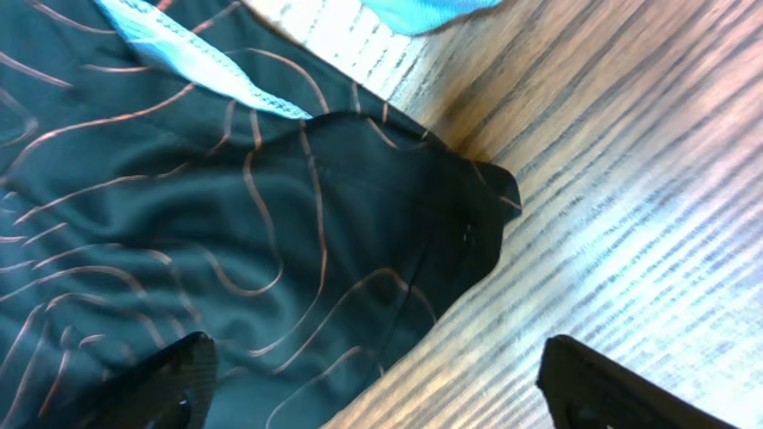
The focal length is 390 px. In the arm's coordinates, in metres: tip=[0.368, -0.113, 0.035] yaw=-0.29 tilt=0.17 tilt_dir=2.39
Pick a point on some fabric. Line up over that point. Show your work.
Fabric: at (247, 225)
Where the gripper would land: (396, 278)
Error right in the image ≈ -0.052 m
Error up in the image ≈ 0.015 m
Image right, in the arm's axes = (cos(yaw), sin(yaw)) = (cos(-0.29), sin(-0.29)) = (0.958, -0.286)
Image up, in the arm's axes = (-sin(yaw), cos(yaw)) = (0.286, 0.958)
Move = error right * image right + error up * image up = -0.052 * (0.958, -0.286) + 0.015 * (0.286, 0.958) = (-0.046, 0.029) m
Target = tip + move = (0.368, -0.113) + (-0.046, 0.029) = (0.322, -0.084) m
Length of the move = sqrt((-0.046)^2 + 0.029^2) = 0.054 m
Lined up already (within 0.02 m)? 0.054 >= 0.02, so no
